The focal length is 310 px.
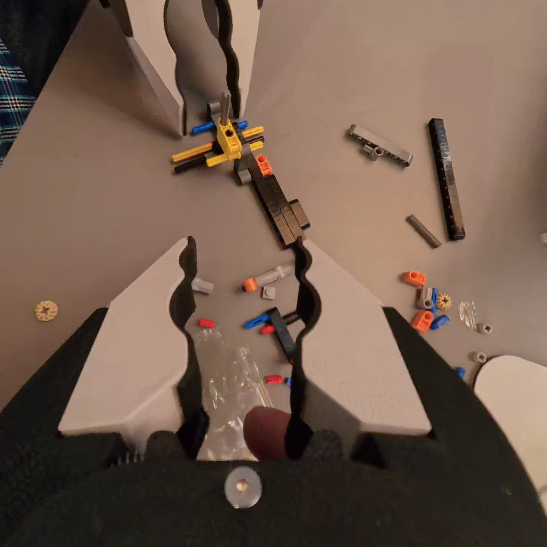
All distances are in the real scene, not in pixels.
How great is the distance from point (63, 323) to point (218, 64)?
22.4cm

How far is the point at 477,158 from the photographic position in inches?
10.89

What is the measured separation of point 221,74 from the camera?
24.2 cm

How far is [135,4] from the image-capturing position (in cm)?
15.7

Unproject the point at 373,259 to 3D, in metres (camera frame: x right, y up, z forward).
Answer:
(0.072, 0.011, 0.241)

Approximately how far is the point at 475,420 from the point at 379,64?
0.978 feet

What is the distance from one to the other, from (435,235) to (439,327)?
2.80 inches

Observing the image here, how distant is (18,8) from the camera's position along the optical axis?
241 millimetres

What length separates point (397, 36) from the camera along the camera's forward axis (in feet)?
0.933

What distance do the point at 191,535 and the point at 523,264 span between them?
30.7cm

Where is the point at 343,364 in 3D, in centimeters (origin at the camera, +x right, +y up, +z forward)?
(1.6, -2.2, 7.7)

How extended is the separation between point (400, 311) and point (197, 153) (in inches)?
7.36

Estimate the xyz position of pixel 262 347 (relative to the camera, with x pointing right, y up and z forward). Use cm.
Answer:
(-0.9, -5.0, 21.2)

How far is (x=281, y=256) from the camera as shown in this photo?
0.226 m

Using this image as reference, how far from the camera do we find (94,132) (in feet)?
0.699

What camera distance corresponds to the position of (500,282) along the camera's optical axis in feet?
0.850

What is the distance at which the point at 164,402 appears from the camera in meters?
0.065
